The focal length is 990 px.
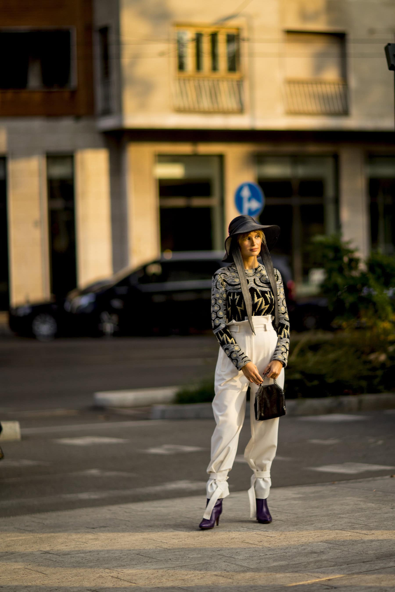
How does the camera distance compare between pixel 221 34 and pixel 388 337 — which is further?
pixel 221 34

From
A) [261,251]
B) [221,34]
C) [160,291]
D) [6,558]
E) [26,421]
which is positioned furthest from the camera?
[221,34]

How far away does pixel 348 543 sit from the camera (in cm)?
518

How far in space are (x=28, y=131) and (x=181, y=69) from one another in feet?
15.6

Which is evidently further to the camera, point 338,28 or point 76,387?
point 338,28

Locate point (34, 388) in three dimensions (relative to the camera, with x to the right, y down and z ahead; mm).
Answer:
(-2365, 1345, 14367)

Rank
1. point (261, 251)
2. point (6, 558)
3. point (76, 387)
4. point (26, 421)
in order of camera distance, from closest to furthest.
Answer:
point (6, 558)
point (261, 251)
point (26, 421)
point (76, 387)

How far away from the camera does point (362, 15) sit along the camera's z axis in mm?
30344

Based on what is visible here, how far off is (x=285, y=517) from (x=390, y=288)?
22.1 ft

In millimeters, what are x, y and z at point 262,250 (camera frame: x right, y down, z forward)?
(403, -284, 6156)

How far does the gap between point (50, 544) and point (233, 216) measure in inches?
954

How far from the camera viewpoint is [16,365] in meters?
17.3

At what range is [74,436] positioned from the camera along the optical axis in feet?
33.6

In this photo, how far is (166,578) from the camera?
468cm

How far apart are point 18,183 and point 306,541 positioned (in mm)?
24172

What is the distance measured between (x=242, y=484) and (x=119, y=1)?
2269cm

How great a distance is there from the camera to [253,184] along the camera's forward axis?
55.2 ft

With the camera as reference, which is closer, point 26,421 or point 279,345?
point 279,345

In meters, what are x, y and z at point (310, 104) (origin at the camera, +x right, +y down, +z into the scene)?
(3.40, -5.78, 29.77)

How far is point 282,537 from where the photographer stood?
543 centimetres

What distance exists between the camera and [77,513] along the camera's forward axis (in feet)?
21.4

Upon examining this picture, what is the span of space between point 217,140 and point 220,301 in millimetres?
24401

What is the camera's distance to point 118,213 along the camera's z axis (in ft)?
96.1
